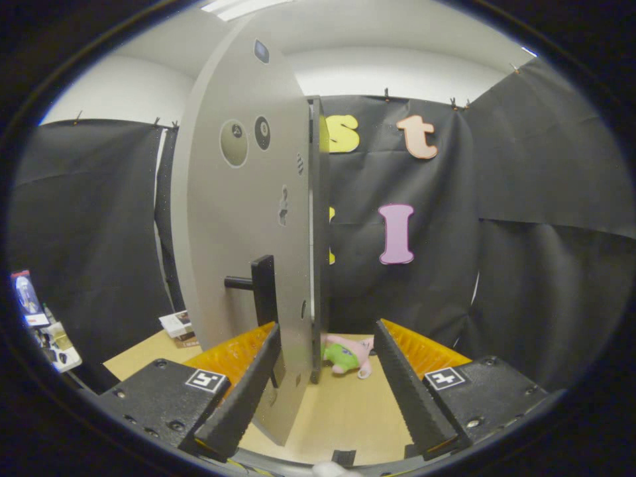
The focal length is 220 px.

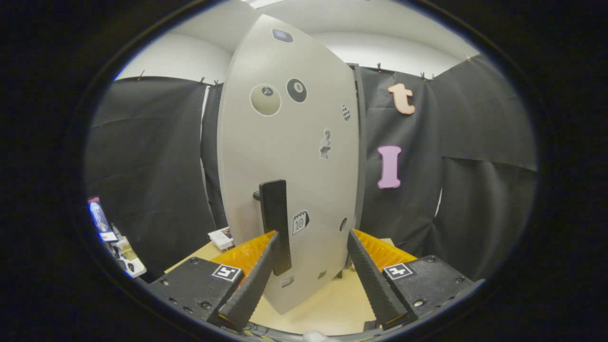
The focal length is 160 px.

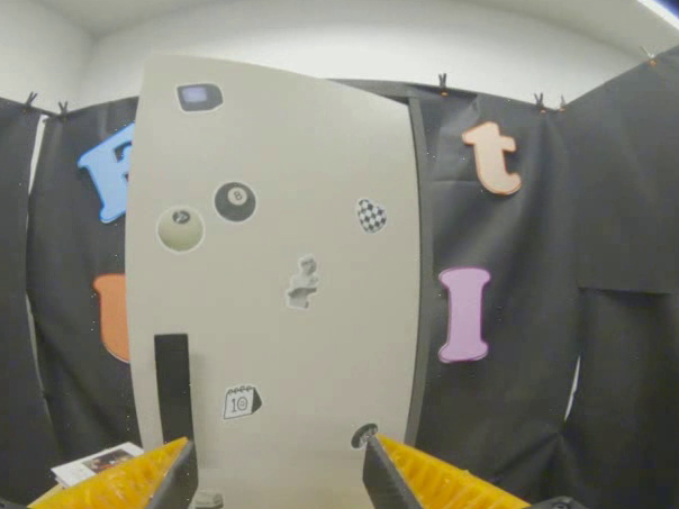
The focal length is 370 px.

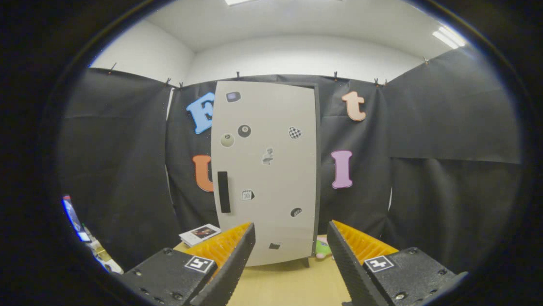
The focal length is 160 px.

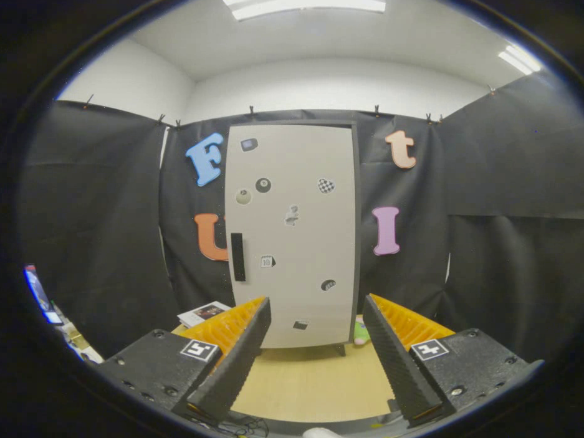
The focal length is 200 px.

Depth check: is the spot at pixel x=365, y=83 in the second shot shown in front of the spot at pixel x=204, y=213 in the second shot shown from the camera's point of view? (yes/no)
Yes

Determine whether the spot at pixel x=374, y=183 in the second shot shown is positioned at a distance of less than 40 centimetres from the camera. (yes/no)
No

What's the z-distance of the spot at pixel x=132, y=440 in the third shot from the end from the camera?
Approx. 88.1 centimetres

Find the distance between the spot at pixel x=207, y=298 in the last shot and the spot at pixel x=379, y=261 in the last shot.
Approx. 110.1 centimetres

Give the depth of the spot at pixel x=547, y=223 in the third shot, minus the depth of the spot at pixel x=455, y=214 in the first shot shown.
19.3 centimetres

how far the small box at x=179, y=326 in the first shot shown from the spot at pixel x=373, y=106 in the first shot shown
Approx. 155.4 centimetres

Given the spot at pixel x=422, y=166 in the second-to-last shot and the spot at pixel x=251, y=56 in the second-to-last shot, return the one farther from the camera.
The spot at pixel x=251, y=56 in the second-to-last shot

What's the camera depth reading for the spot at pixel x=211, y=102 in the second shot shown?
Approx. 105.5 centimetres

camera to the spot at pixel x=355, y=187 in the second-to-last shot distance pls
Approx. 108.6 centimetres

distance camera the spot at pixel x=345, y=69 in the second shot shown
Approx. 34.0 centimetres

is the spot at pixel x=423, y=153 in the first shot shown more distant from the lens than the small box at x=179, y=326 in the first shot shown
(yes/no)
Yes

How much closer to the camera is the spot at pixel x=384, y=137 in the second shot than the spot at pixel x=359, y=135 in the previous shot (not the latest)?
17.7 centimetres

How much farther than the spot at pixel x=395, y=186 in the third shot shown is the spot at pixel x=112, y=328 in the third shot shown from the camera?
Approx. 48.6 centimetres

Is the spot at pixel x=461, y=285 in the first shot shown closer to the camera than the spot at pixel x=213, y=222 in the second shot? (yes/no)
Yes

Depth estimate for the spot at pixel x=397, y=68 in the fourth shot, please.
Approx. 107.7 centimetres

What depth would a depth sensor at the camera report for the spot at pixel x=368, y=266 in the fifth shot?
Approx. 108.3 centimetres

